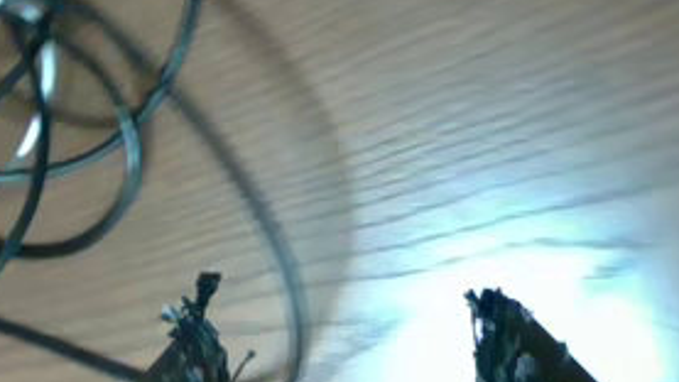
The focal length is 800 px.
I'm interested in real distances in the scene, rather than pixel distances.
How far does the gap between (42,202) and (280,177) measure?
0.350 feet

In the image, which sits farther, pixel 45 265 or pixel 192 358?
pixel 45 265

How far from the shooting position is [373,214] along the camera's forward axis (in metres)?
0.283

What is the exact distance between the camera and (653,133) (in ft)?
0.809

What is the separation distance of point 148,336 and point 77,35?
0.123 m

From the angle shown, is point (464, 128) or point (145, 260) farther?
point (145, 260)

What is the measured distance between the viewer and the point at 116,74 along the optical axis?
299mm

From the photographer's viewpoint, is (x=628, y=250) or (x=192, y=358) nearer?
(x=192, y=358)

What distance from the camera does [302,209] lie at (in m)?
0.291

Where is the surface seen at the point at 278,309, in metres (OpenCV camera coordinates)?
(-0.023, 0.044, 0.306)

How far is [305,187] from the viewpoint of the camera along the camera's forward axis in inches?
11.36

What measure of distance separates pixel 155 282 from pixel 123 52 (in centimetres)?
9.2

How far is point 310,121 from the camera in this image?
0.280m

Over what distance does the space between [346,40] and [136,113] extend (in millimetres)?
89

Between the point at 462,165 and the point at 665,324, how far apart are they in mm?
82

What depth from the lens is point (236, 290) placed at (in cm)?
31.0

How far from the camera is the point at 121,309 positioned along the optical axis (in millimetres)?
329

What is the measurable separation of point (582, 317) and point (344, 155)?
96 millimetres

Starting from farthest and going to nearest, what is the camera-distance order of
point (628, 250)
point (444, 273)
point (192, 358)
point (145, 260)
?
1. point (145, 260)
2. point (444, 273)
3. point (628, 250)
4. point (192, 358)

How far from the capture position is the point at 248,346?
1.033 feet

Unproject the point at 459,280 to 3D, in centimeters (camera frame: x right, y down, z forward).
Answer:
(4.1, 3.0, 28.1)

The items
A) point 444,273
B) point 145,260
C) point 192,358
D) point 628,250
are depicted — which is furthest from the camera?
point 145,260

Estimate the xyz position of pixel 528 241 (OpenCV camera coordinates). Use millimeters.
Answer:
(62, 16, 269)
